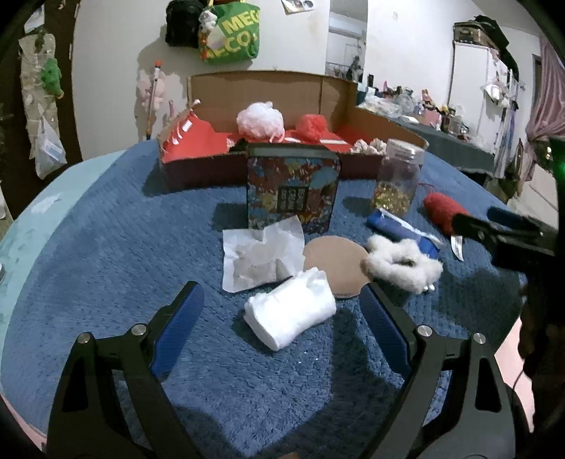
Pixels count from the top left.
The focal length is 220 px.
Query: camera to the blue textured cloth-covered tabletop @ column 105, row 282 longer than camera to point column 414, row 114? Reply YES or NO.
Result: NO
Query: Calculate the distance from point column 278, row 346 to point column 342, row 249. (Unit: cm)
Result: 8.6 centimetres
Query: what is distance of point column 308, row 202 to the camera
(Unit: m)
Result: 0.162 metres
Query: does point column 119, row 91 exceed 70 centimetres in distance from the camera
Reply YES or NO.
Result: YES
